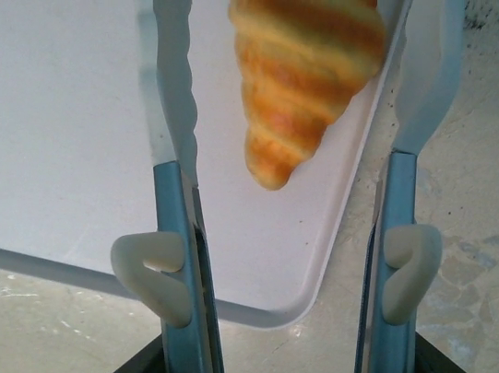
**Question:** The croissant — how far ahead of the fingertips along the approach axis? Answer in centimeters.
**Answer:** ~11.7 cm

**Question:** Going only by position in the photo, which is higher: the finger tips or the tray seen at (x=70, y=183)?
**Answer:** the tray seen at (x=70, y=183)

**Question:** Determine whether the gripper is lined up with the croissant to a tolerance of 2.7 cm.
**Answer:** no

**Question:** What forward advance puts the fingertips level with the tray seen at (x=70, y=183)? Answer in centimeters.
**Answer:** ~14.4 cm

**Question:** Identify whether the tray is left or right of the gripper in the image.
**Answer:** left

